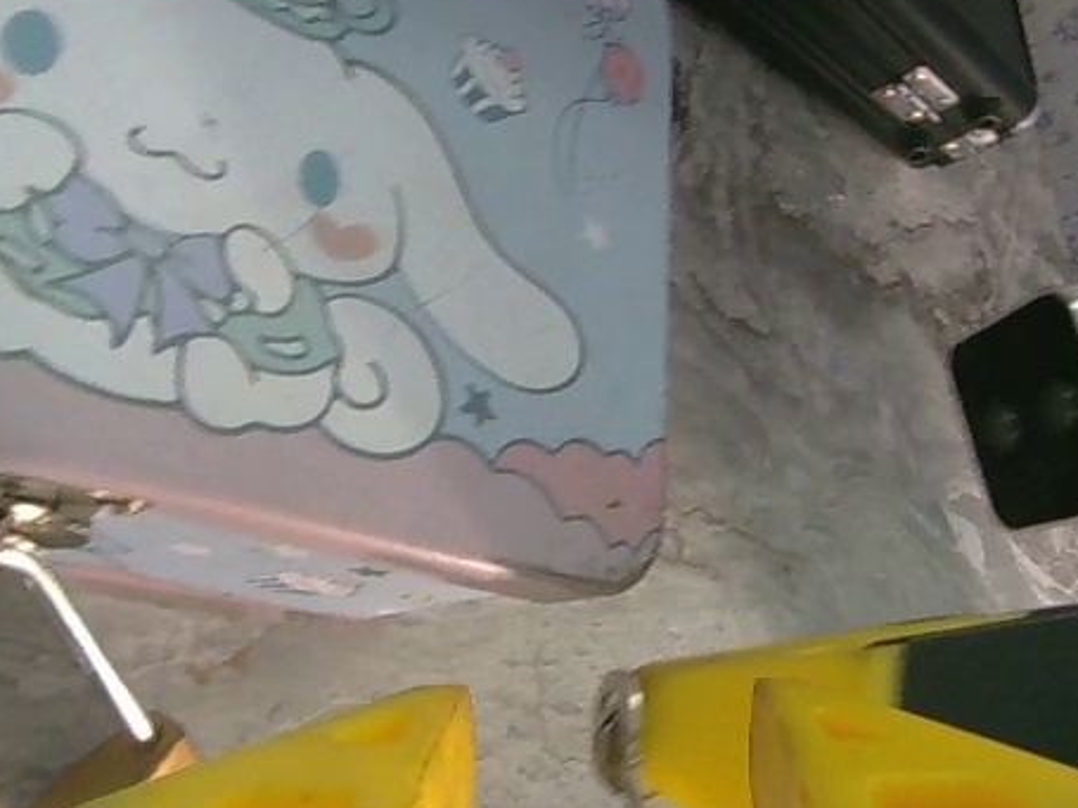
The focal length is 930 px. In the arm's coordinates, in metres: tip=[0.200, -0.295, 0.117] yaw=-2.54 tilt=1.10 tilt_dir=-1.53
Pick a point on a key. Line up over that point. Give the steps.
Key: at (636, 797)
Going straight down, the gripper lands at: (180, 749)
Error right in the picture ≈ 0.038 m
Error up in the picture ≈ -0.007 m
Picture right, in the arm's axes = (cos(yaw), sin(yaw)) = (cos(-2.54), sin(-2.54)) = (-0.824, -0.566)
Picture up, in the arm's axes = (-sin(yaw), cos(yaw)) = (0.566, -0.824)
Move = error right * picture right + error up * picture up = 0.038 * (-0.824, -0.566) + (-0.007) * (0.566, -0.824) = (-0.035, -0.016) m
Target = tip + move = (0.200, -0.295) + (-0.035, -0.016) = (0.165, -0.311) m
Length of the move = sqrt((-0.035)^2 + (-0.016)^2) = 0.038 m
Lined up already (within 0.02 m)? 0.038 >= 0.02, so no
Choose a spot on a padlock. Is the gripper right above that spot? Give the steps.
Padlock: at (74, 773)
Going straight down, the gripper lands at: (180, 749)
Error right in the picture ≈ -0.019 m
Error up in the picture ≈ -0.004 m
Picture right, in the arm's axes = (cos(yaw), sin(yaw)) = (cos(-2.54), sin(-2.54)) = (-0.824, -0.566)
Picture up, in the arm's axes = (-sin(yaw), cos(yaw)) = (0.566, -0.824)
Move = error right * picture right + error up * picture up = -0.019 * (-0.824, -0.566) + (-0.004) * (0.566, -0.824) = (0.013, 0.014) m
Target = tip + move = (0.200, -0.295) + (0.013, 0.014) = (0.213, -0.281) m
Length of the move = sqrt(0.013^2 + 0.014^2) = 0.019 m
Lined up (within 0.02 m)? 0.019 < 0.02, so yes
